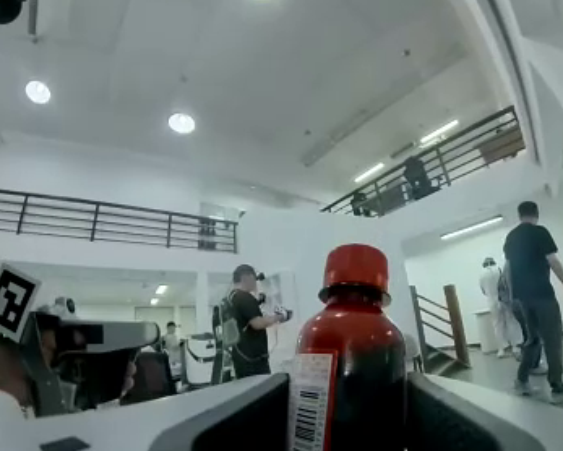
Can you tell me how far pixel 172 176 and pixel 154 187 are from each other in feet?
2.089

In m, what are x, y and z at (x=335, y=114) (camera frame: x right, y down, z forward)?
(1.234, -2.834, 5.943)

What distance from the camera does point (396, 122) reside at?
604.7cm

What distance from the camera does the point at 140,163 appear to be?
249.14 inches

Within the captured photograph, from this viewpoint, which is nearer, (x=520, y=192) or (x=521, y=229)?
(x=521, y=229)

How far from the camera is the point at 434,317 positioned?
3.417 m

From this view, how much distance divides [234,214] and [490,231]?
6210 millimetres

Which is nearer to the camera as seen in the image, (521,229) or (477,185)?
(521,229)

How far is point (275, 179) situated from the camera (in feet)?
26.724

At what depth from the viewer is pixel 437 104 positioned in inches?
208.48

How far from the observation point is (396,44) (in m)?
4.031

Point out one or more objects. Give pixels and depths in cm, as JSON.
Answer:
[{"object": "small dark-red bottle", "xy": [349, 403], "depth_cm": 6.2}]

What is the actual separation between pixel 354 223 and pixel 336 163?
5.068 metres

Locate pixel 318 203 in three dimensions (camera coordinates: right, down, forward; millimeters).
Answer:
(1334, -817, 8957)

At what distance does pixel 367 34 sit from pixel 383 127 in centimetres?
277.8

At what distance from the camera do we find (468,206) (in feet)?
10.798

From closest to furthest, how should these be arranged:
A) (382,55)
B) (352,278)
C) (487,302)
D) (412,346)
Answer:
(352,278) → (412,346) → (487,302) → (382,55)

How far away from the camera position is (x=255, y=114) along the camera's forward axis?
5902mm
